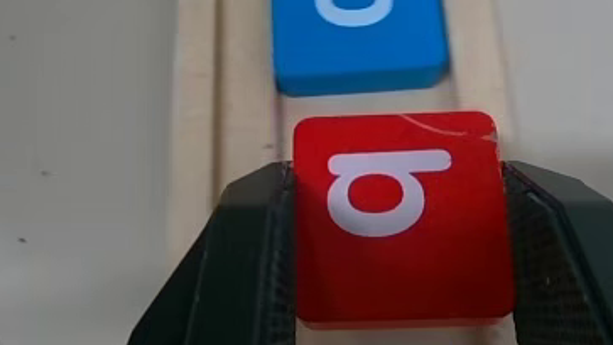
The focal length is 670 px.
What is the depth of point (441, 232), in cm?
9.2
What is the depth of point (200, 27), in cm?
12.6
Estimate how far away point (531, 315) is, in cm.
8.4
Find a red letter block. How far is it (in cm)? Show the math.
Pixel: (402, 234)
Edges: (400, 115), (406, 325)
Size in the image = √((406 − 400)² + (325 − 115)²) = 210 px
True size ≈ 3.0 cm
Depth = focal length × true size / size in the image = 670 × 3.0 / 210 = 9.6 cm
